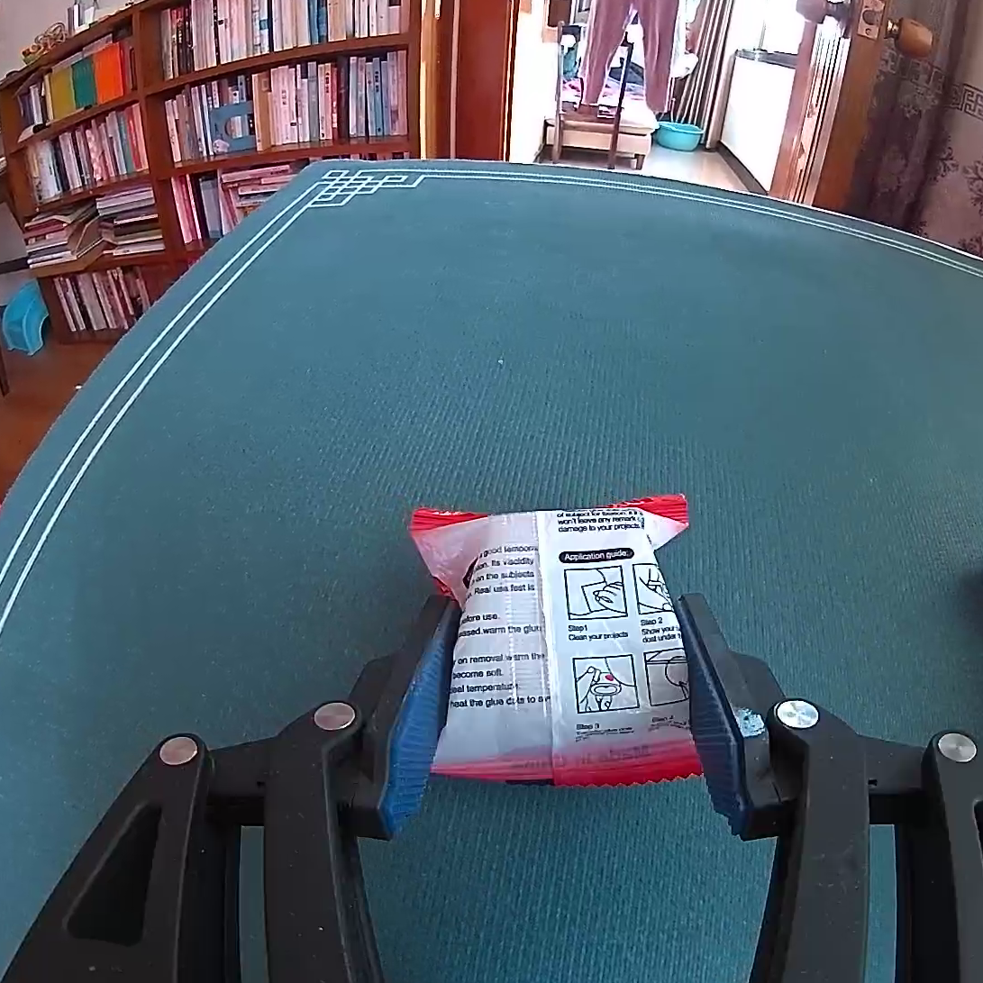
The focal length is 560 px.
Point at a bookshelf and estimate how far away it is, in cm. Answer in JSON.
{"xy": [173, 141], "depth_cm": 100.5}
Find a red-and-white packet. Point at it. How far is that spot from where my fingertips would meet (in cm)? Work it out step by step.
Where the fingertips would meet: at (569, 609), depth ~ 13.1 cm
Red-and-white packet: at (568, 666), depth ~ 9.7 cm
Ahead = object depth - fingertip depth = 9.7 - 13.1 = -3.4 cm
Right of the fingertips ~ 0.0 cm
Down from the fingertips ~ 0.2 cm
Straight-line distance = sqrt(ahead**2 + right**2 + down**2) = sqrt((-3.4)**2 + 0.0**2 + 0.2**2) = 3.4 cm
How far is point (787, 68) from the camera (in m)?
2.528
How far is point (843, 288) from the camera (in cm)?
29.2
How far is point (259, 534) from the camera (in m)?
0.152
